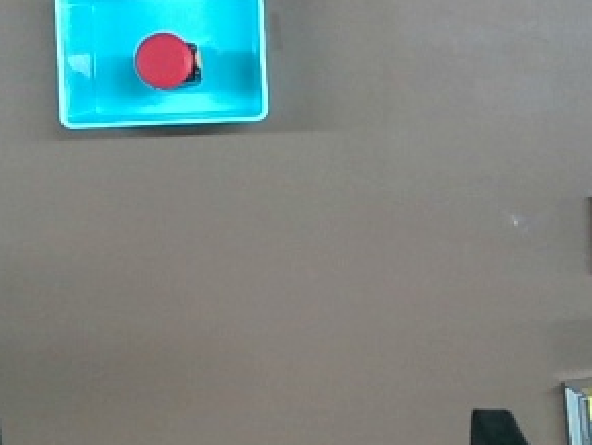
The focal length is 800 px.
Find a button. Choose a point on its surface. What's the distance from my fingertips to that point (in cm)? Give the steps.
Where the fingertips would meet: pixel (241, 432), depth: about 16.4 cm
Button: pixel (164, 58), depth: about 54.2 cm
Forward = object depth - fingertip depth = 54.2 - 16.4 = 37.8 cm
Right of the fingertips: about -7.6 cm
Down from the fingertips: about -11.2 cm
Straight-line distance = sqrt(forward^2 + right^2 + down^2) = sqrt(37.8^2 + (-7.6)^2 + (-11.2)^2) = 40.2 cm
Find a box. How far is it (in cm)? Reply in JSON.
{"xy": [89, 50], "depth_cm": 61.2}
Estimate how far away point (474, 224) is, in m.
0.624
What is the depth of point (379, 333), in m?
0.623
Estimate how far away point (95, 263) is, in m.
0.619
